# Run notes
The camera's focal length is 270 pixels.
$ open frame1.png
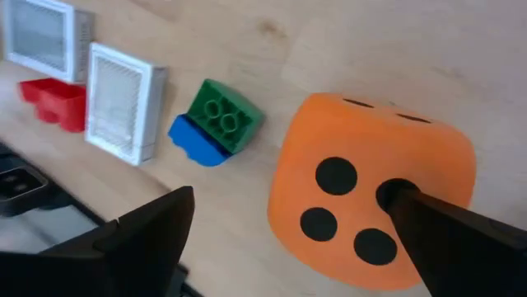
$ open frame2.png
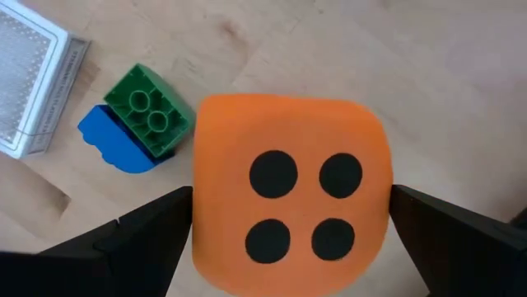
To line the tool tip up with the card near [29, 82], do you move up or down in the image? up
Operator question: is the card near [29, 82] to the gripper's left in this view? Yes
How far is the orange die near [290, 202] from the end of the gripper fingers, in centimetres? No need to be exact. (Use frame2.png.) 2
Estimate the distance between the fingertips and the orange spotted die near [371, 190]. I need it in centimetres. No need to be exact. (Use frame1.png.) 3
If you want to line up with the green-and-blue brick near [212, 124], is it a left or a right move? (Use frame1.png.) left
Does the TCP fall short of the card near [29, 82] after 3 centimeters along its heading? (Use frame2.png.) Yes
